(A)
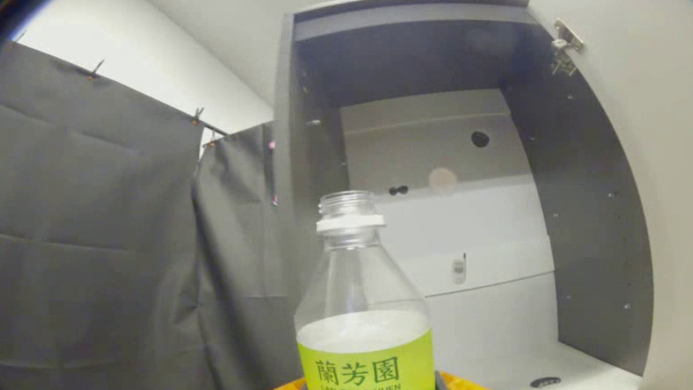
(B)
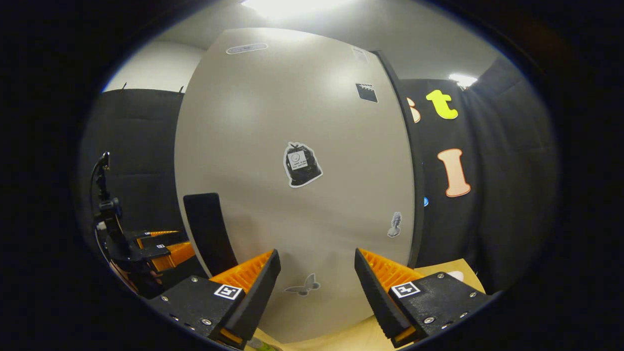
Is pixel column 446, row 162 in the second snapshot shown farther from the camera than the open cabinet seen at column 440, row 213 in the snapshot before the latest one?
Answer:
yes
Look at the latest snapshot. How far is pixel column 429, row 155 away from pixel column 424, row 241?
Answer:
0.545 metres
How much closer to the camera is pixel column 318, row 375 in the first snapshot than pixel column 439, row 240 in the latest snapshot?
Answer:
0.516 metres
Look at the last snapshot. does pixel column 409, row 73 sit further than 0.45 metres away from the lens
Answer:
yes
